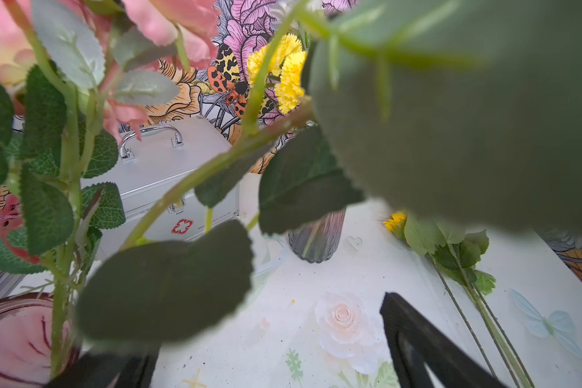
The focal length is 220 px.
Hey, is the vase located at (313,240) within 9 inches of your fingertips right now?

No

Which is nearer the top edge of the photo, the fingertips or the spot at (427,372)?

The fingertips

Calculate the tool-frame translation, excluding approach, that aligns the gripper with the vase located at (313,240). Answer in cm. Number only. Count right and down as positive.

6.7, 18.6

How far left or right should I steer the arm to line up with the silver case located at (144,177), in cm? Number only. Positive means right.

-19.8

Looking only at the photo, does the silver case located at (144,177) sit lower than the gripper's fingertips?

No

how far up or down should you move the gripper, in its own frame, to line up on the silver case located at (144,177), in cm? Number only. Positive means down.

5.8

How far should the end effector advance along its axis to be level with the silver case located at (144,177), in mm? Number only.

243

